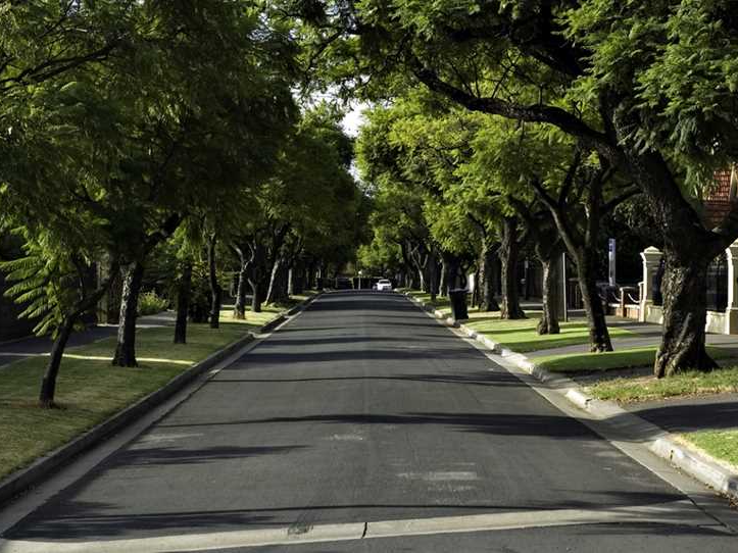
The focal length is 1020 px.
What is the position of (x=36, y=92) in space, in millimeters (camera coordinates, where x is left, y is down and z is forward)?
(3346, -1852, 10210)

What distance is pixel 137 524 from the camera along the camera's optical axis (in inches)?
317

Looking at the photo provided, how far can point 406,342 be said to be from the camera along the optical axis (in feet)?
95.5

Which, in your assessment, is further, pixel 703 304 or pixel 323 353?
pixel 323 353

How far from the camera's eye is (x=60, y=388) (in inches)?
649

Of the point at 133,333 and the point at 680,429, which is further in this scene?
the point at 133,333

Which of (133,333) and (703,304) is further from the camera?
(133,333)

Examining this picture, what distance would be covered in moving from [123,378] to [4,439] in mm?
6958

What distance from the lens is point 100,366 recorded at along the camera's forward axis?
20.4 meters

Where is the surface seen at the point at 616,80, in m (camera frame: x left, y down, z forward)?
(-3.43, -2.73, 14.22)

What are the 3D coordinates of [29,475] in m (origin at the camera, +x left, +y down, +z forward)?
(3.32, 1.95, 9.91)

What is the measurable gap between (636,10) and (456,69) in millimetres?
6080

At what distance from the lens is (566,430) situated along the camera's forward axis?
13.1 m

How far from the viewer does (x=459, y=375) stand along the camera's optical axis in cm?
1982

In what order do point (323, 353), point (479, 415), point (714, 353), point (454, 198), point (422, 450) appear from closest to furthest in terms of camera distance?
point (422, 450) < point (479, 415) < point (714, 353) < point (323, 353) < point (454, 198)

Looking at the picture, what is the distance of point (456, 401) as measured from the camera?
15764 mm

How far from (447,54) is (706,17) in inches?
221

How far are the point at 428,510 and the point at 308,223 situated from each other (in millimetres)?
40452

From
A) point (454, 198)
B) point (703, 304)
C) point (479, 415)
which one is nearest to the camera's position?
point (479, 415)

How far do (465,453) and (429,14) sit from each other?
7124 millimetres

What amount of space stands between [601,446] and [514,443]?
39.7 inches

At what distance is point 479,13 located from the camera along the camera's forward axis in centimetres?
1560

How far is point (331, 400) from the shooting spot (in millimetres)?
15899
